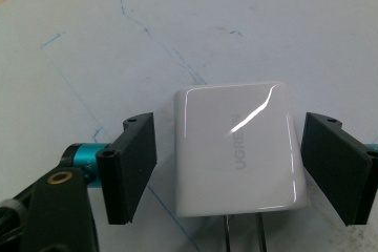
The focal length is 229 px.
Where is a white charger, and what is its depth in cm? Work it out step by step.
Position in the image: (239, 150)
Edge pixels: (234, 85), (242, 211)
Span in the image = sqrt((242 - 234)**2 + (211 - 85)**2) = 126 px
True span ~ 4.6 cm
Depth = focal length * true span / span in the image = 229 * 4.6 / 126 = 8.4 cm
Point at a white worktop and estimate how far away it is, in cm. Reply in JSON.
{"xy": [313, 48], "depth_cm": 12.8}
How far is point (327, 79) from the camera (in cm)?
12.1
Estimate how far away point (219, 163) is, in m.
0.079
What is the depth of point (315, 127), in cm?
8.5
